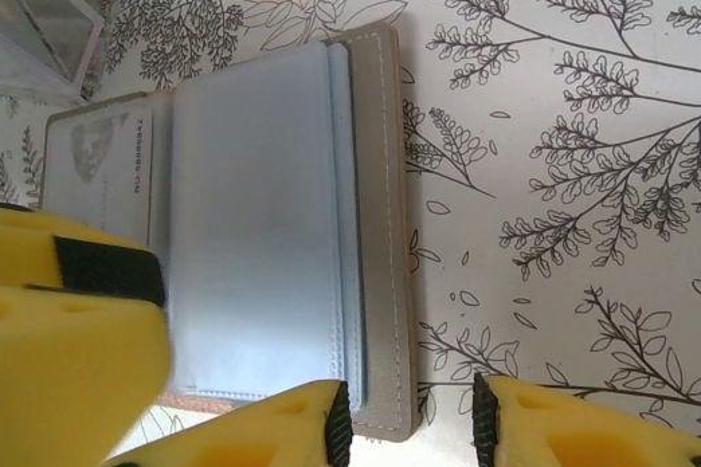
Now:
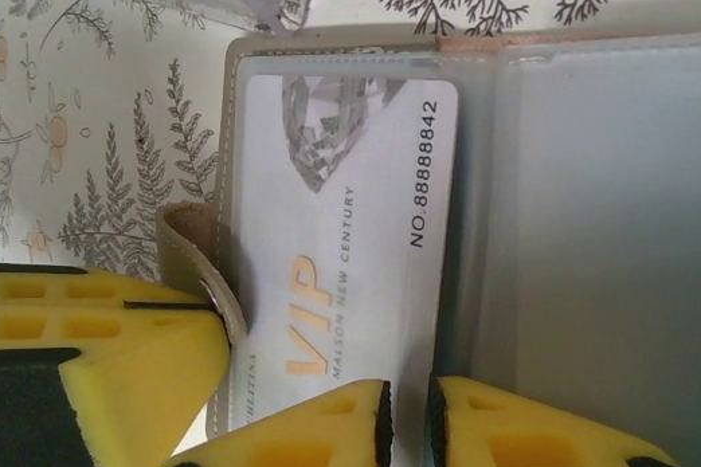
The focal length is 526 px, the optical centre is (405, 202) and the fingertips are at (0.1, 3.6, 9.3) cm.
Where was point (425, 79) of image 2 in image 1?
[138, 111]
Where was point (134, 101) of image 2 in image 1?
out of view
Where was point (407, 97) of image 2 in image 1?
[130, 121]
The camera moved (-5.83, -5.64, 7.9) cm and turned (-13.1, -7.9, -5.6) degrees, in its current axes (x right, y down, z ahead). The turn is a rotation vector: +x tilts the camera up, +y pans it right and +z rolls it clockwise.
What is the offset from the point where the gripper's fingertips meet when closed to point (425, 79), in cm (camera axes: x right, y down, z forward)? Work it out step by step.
Same point in image 1: (138, 111)
Lens distortion: small
With the camera's turn undone = (138, 111) rotated by (13.1, 7.9, 5.6) degrees = (224, -34)
Disparity in x = 224 − 425 = -201 px
Pixels from centre = 224 − 405 = -181 px
Depth = (focal length × move right − pixels from centre × move ahead) / disparity = (526 × (-5.83) − (-181) × 7.9) / (-201) = (-3066.58 − (-1429.9)) / (-201) = -1636.68 / (-201) = 8.1 cm
Right of the camera = (x − centre x) × depth / focal length = (425 − 405) × 8.1 / 526 = 0.3 cm
Down from the camera = (y − centre y) × depth / focal length = (79 − 202) × 8.1 / 526 = -1.9 cm
From the fingertips = (right, down, depth) − fingertips = (0.3, -1.9, 8.1) − (0.1, 3.6, 9.3) = (0.2, -5.5, -1.2) cm
Between the fingers? no
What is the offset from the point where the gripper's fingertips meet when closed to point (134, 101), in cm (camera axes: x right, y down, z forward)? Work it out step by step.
Same point in image 1: out of view, so can't triangulate
Depth ≈ 15.4 cm
Right of the camera = (x − centre x) × depth / focal length = (134 − 405) × 15.4 / 526 = -7.9 cm
Down from the camera = (y − centre y) × depth / focal length = (101 − 202) × 15.4 / 526 = -3.0 cm
From the fingertips = (right, down, depth) − fingertips = (-7.9, -3.0, 15.4) − (0.1, 3.6, 9.3) = (-8.0, -6.6, 6.1) cm
Between the fingers? no
